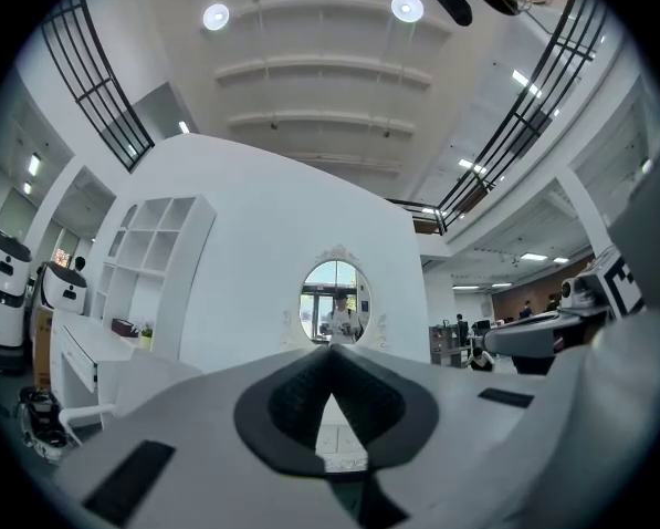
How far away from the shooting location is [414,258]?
46.58 inches

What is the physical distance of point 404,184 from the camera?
17.419ft

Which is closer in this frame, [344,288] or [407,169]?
[344,288]

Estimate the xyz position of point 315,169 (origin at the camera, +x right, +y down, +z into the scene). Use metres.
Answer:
(-0.141, -0.916, 1.481)

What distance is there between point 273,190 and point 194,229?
0.717m

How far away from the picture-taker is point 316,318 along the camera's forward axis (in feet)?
3.333

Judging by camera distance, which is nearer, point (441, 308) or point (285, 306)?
point (285, 306)

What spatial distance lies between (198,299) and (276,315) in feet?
1.975

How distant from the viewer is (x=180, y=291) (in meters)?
0.909

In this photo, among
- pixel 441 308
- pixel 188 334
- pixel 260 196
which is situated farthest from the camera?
pixel 441 308

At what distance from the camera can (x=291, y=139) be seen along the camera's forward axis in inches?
170.43

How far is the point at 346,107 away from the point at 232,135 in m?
3.575

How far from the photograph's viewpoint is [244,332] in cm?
94.3

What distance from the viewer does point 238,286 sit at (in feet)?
3.437

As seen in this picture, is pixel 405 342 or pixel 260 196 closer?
pixel 405 342

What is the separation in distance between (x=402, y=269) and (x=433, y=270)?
366.6cm

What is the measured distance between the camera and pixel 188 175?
1.417 m

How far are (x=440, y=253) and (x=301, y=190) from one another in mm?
3003

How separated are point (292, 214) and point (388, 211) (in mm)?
798

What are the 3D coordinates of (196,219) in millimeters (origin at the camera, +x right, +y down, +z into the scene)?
(-980, -322, 1011)

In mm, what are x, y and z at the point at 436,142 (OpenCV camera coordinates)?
(2916, -3354, 3482)

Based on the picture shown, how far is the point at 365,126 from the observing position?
152.46 inches

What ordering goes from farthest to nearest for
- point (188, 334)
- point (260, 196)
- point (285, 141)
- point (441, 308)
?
point (285, 141) > point (441, 308) > point (260, 196) > point (188, 334)
